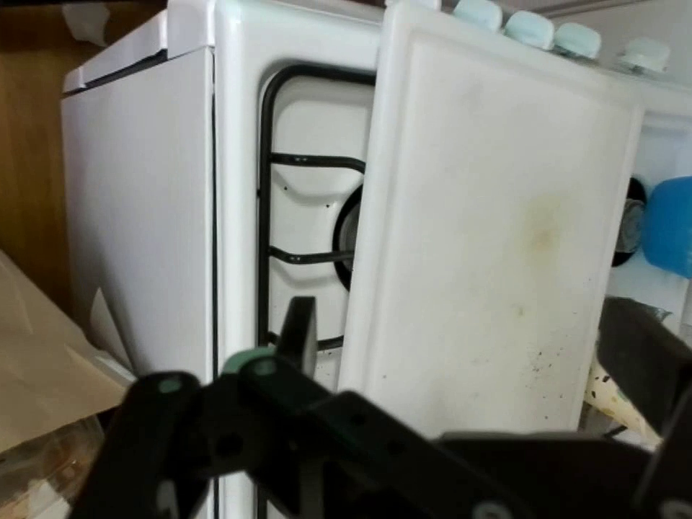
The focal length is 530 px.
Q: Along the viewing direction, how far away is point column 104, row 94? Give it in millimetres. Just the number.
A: 605
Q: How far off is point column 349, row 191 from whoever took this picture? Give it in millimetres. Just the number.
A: 383
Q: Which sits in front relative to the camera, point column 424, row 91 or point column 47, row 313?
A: point column 424, row 91
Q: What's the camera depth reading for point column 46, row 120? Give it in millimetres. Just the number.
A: 994
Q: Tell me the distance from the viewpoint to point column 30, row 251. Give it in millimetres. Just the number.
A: 1014
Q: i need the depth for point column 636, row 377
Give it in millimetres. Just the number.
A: 137
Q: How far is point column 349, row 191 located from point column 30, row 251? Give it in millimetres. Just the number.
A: 872
